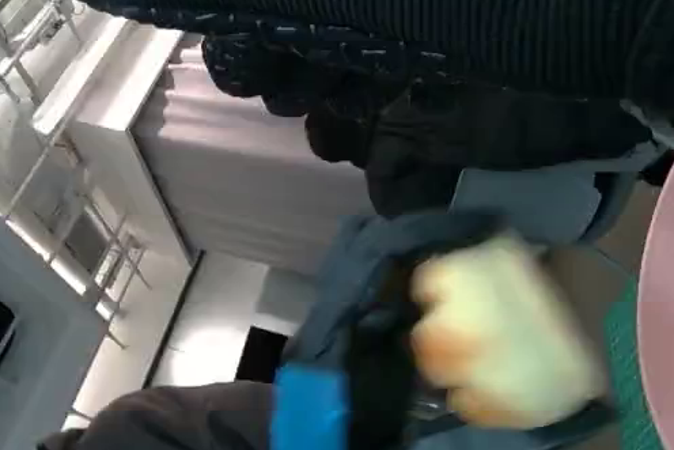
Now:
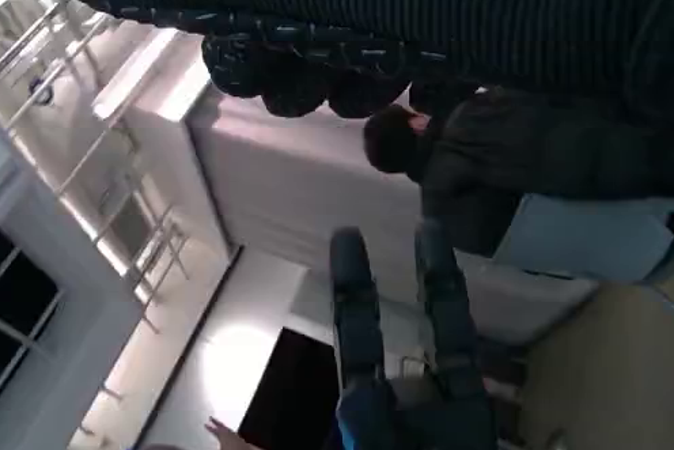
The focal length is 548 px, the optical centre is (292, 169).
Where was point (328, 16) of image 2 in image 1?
on the gripper
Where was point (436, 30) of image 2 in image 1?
on the gripper
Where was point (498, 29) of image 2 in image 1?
on the gripper
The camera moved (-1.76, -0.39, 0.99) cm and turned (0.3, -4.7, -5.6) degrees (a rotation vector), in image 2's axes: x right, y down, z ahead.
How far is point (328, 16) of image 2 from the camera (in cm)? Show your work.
In image 1: it moves with the camera, so can't triangulate
Depth ≈ 6.4 cm
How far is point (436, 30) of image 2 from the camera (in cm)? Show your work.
In image 1: it moves with the camera, so can't triangulate
Depth ≈ 6.0 cm
